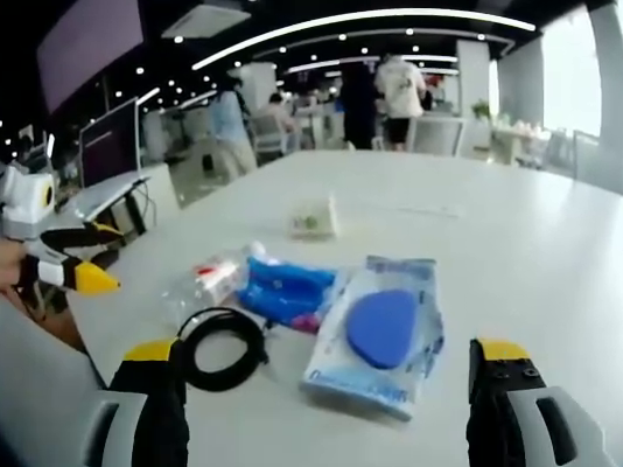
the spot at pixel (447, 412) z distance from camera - 15.0 cm
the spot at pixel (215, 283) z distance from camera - 29.8 cm
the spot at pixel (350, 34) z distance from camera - 392.8 cm
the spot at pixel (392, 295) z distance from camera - 27.9 cm
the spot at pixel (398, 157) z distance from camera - 93.5 cm
